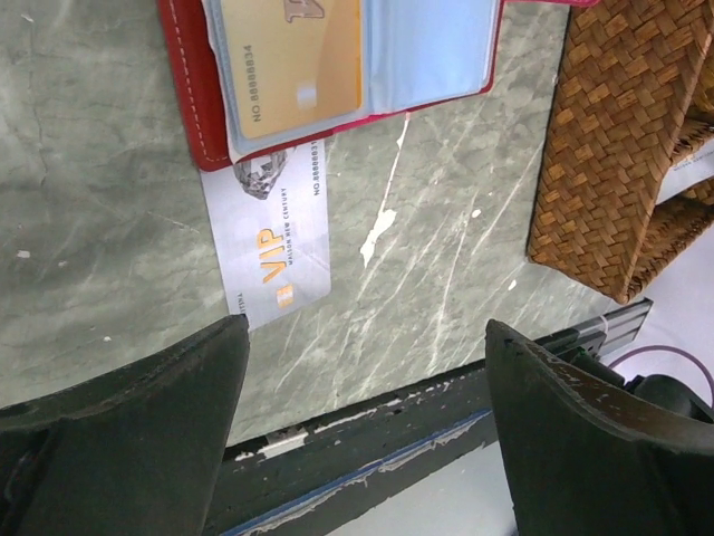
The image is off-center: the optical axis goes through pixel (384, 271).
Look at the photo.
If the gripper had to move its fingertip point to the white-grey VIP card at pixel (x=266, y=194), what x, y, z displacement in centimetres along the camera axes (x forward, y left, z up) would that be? (4.7, 4.2, 4.9)
